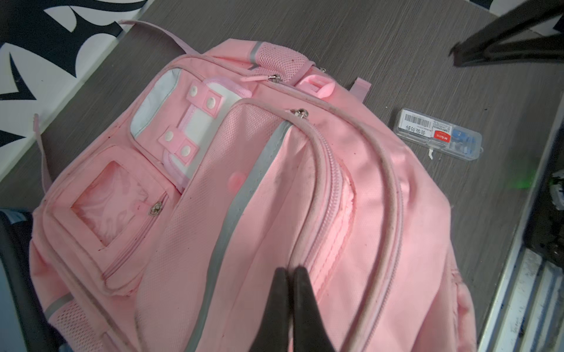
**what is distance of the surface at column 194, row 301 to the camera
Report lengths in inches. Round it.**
About 6 inches.

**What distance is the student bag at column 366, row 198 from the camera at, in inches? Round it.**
About 5 inches.

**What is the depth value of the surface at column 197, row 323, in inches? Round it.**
About 5 inches.

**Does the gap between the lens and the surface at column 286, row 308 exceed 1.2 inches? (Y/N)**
Y.

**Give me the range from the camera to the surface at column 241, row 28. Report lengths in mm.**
About 357 millimetres.

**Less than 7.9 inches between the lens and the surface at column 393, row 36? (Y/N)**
N.

